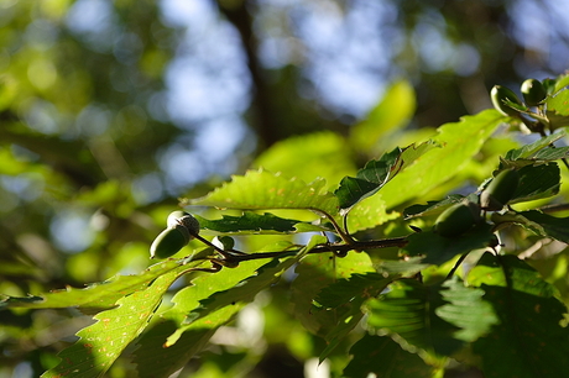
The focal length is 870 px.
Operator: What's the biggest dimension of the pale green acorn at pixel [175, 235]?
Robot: Roughly 0.9 in at its longest.
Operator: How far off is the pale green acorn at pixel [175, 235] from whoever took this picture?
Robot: Roughly 13.1 in.
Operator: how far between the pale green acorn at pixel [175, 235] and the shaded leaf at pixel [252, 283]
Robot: approx 1.4 in
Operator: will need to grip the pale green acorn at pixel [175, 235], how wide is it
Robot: Around 0.5 in, I'd say.
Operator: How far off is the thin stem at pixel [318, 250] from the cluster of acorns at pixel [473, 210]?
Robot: Around 2.6 in, point to point.
